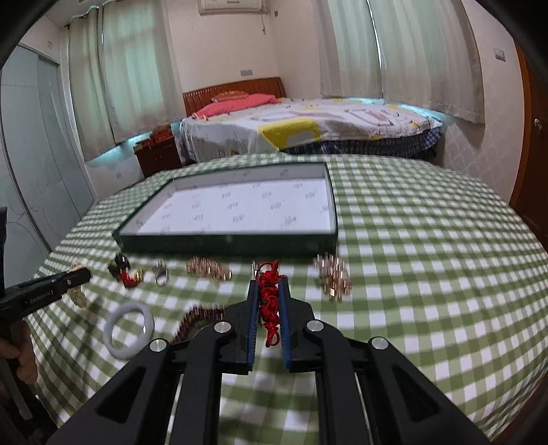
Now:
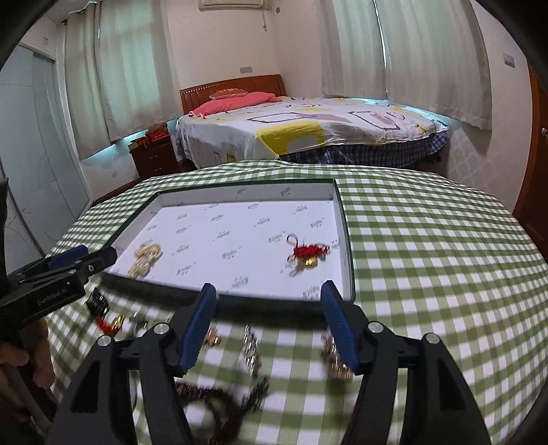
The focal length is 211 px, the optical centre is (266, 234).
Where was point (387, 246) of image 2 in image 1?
[370, 209]
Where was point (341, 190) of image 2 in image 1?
[332, 172]
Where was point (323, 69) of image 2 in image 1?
[321, 71]
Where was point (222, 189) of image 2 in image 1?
[231, 173]
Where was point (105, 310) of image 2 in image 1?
[127, 268]
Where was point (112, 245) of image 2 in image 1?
[132, 220]
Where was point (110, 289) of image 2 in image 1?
[130, 253]
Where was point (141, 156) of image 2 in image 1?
[146, 157]
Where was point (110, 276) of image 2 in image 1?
[134, 237]
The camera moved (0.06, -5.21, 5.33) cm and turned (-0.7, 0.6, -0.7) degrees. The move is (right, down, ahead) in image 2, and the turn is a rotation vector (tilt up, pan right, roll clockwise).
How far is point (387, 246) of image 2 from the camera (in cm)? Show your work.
In image 1: (370, 209)
Lens distortion: too large to triangulate
Depth by eye ≈ 22.3 cm
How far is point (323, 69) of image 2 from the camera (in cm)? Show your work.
In image 1: (321, 71)
Lens distortion: too large to triangulate
Depth by eye ≈ 158.3 cm
